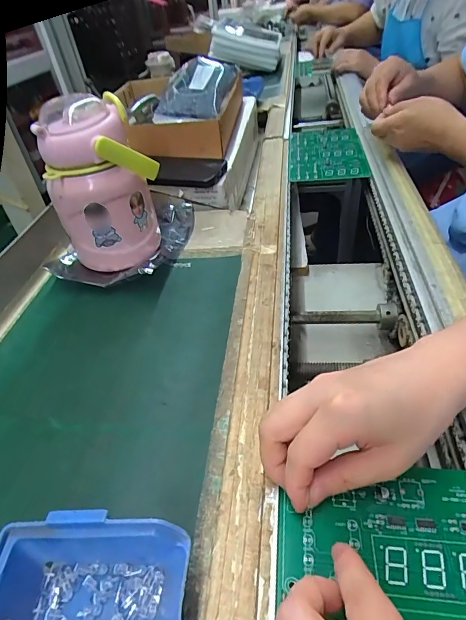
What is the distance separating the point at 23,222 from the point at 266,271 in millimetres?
385

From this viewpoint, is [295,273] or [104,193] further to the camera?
[295,273]

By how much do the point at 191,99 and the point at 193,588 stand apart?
2.580 ft

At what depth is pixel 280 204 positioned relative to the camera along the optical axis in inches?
20.70

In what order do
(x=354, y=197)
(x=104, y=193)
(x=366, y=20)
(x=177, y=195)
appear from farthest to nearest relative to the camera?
(x=366, y=20)
(x=354, y=197)
(x=177, y=195)
(x=104, y=193)

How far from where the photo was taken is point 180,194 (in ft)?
1.70

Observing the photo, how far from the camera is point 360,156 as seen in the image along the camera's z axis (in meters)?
0.62

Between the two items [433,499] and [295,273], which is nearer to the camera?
[433,499]

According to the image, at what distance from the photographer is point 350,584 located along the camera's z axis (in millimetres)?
175

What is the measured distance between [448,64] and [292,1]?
1.42 m

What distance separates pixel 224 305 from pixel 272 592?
0.24 m

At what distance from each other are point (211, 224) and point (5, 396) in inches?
11.93

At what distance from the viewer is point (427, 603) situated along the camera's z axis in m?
0.20

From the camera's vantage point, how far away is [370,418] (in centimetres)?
21.0

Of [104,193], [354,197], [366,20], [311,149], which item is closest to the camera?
[104,193]

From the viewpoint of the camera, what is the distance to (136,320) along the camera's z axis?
38.0 cm

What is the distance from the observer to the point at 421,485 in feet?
0.80

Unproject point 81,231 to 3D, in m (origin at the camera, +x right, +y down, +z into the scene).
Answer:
(-0.161, -0.083, 0.404)

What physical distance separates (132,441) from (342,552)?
15.7 centimetres

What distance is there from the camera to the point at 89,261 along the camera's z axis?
0.43 meters

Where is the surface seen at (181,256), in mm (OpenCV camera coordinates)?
(-61, -63, 452)

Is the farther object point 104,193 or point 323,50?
point 323,50

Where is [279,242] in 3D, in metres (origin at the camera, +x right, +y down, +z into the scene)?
(0.056, -0.081, 0.454)
